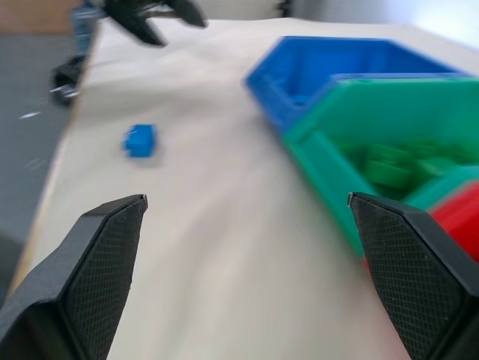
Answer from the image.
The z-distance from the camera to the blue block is 256 millimeters.
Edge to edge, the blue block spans 27 millimeters.
